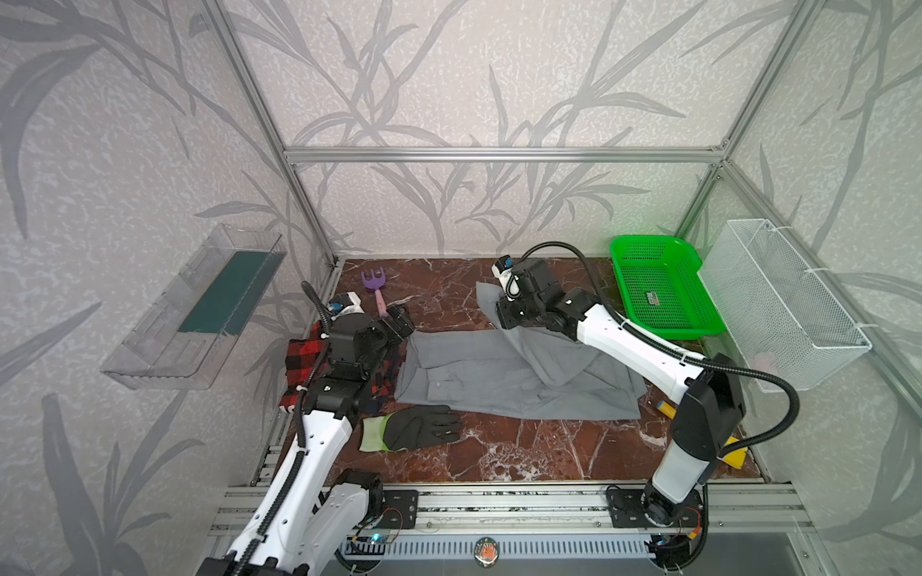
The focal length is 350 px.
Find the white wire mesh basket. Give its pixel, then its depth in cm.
(806, 336), 61.1 cm
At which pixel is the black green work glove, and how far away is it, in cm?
(426, 424), 85.8 cm
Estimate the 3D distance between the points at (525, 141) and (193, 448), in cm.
103.3
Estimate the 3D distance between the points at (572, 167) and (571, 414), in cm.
68.9
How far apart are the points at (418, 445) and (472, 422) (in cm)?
13.8
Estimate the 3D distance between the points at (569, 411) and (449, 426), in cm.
30.7
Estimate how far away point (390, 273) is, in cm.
120.7
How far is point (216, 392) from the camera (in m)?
0.762
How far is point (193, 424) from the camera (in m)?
0.699
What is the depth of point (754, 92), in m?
0.850
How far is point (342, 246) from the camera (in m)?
1.250
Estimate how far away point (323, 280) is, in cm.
124.9
